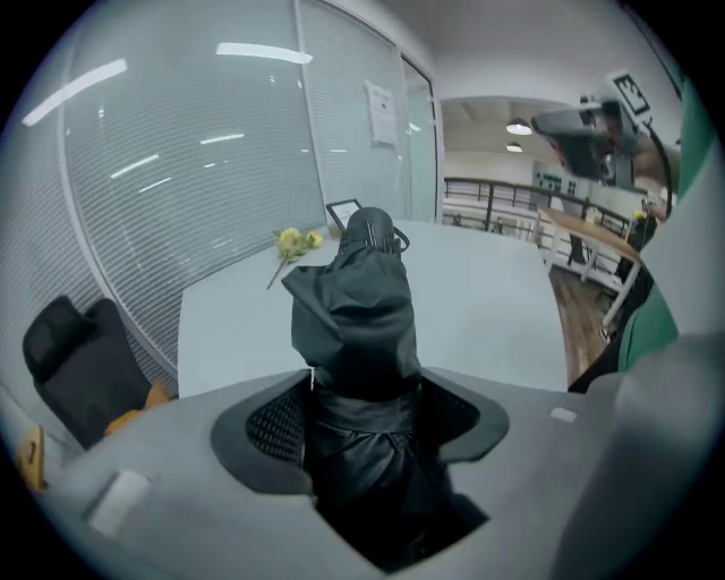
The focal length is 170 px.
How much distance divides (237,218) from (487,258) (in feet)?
3.157

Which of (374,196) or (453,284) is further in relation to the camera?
(374,196)

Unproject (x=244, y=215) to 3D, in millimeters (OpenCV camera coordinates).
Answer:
(-521, -320, 635)

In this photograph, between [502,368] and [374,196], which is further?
[374,196]

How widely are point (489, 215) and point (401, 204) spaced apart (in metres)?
1.824

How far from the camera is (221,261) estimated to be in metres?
0.620

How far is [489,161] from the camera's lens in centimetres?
344.7

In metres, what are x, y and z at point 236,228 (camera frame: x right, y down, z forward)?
(-0.549, -0.262, 0.626)

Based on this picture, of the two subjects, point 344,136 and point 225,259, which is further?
point 344,136

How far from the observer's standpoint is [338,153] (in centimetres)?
87.1

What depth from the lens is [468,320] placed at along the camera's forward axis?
0.277 meters

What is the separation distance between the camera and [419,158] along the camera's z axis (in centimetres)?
159.5

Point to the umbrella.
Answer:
(357, 300)

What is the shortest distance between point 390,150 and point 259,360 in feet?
5.398

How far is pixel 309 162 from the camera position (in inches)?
30.22

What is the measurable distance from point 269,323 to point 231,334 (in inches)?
3.44

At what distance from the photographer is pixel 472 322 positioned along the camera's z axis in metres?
0.271

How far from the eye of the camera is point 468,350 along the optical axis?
0.746ft
